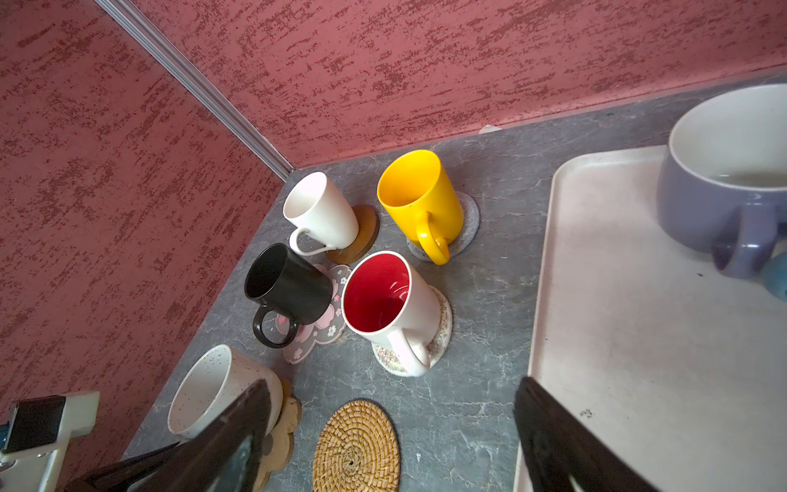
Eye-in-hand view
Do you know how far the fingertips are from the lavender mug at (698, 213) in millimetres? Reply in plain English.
260 mm.
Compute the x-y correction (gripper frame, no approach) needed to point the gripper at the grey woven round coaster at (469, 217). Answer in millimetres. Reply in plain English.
Shift 111 mm right and 55 mm down.
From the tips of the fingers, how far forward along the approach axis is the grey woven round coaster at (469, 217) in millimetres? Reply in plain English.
278 mm more.
